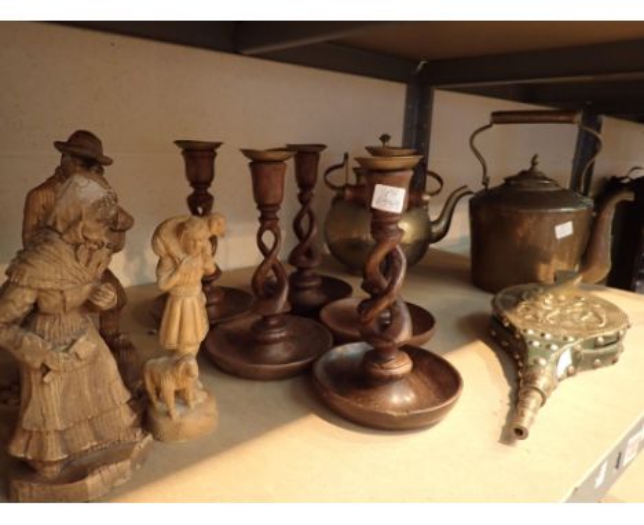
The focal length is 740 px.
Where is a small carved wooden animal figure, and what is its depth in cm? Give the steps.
Pixel: (171, 381)
Edge pixels: (157, 407), (183, 355)
Apparent size = sqrt((183 - 157)^2 + (407 - 355)^2) = 58 px
Real size: about 6.1 cm
Distance = focal length * real size / apparent size = 740 * 6.1 / 58 = 77.8 cm
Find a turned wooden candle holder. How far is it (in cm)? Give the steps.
Pixel: (383, 348)
Edge pixels: (385, 158), (388, 428)
Apparent size = sqrt((388 - 385)^2 + (428 - 158)^2) = 270 px
Real size: about 30.9 cm
Distance = focal length * real size / apparent size = 740 * 30.9 / 270 = 84.7 cm
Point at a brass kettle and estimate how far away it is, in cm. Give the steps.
Pixel: (537, 220)
Edge pixels: (537, 282), (538, 110)
Apparent size = sqrt((538 - 537)^2 + (282 - 110)^2) = 172 px
Real size: about 28.0 cm
Distance = focal length * real size / apparent size = 740 * 28.0 / 172 = 120.5 cm
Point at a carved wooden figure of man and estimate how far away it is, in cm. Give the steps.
Pixel: (180, 329)
Edge pixels: (175, 439), (189, 216)
Apparent size = sqrt((189 - 175)^2 + (439 - 216)^2) = 223 px
Real size: about 23.4 cm
Distance = focal length * real size / apparent size = 740 * 23.4 / 223 = 77.7 cm
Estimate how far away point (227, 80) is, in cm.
120.3
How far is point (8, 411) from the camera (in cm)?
77.6
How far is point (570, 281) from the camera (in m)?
1.10
